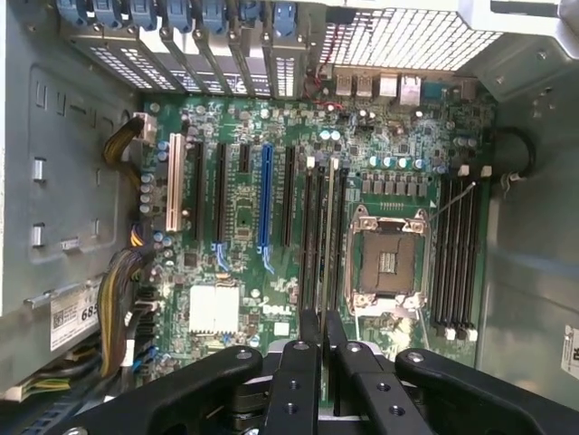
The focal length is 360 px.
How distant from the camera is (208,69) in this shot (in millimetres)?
260

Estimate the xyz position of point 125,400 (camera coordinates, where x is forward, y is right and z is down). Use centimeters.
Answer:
(8.0, -3.7, 4.1)

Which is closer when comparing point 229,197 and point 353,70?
point 353,70

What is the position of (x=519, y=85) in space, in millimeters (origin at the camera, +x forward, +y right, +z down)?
(246, 162, -95)

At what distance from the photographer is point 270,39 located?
0.212 metres

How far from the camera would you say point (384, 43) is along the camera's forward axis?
0.789 ft

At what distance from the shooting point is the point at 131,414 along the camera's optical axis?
7.5cm

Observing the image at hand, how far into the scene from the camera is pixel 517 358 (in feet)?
0.922

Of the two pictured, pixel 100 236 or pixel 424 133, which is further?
pixel 424 133

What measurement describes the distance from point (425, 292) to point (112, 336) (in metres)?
0.265

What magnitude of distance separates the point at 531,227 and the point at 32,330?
349 millimetres

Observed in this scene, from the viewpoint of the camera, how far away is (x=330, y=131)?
32.0 centimetres

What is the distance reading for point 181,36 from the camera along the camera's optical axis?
217 mm

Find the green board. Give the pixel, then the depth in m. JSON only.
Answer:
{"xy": [298, 119], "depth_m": 0.320}

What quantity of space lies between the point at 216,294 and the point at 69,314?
0.118 m

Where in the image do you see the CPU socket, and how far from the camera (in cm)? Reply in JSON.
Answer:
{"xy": [386, 258], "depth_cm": 32.7}

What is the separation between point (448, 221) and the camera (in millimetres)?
325

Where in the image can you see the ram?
(327, 236)

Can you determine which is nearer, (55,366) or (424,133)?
(55,366)

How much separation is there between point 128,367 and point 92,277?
0.078 meters
